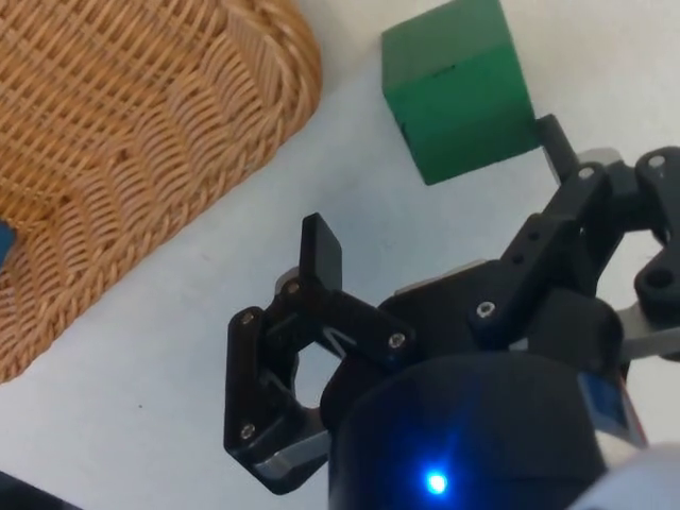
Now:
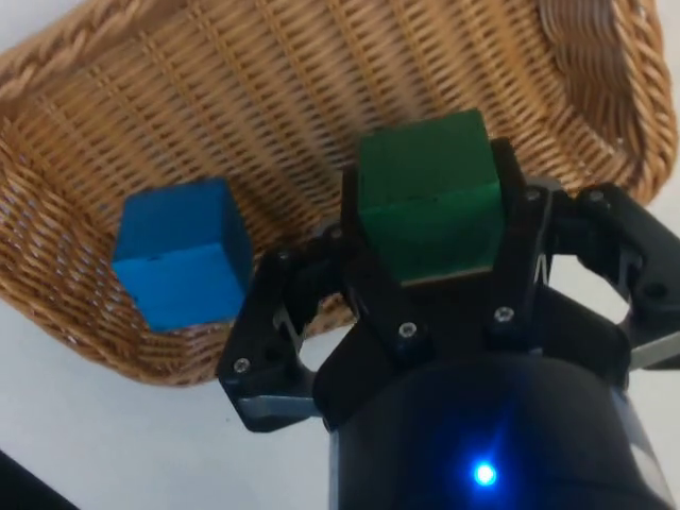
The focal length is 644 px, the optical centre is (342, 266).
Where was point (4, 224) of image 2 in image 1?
out of view
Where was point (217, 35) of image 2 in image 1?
out of view
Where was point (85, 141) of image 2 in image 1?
out of view
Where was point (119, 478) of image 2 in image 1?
[83, 472]
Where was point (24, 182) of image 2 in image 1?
out of view
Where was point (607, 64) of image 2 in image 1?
out of view
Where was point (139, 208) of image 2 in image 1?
out of view
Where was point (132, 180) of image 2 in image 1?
out of view
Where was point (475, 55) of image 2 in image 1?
out of view
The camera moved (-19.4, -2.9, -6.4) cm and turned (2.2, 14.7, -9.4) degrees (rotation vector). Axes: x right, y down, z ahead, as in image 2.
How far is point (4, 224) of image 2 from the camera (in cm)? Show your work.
In image 1: out of view, so can't triangulate
Depth by eye ≈ 29.9 cm
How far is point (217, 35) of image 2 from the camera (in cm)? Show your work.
In image 1: out of view, so can't triangulate
Depth by eye ≈ 27.3 cm
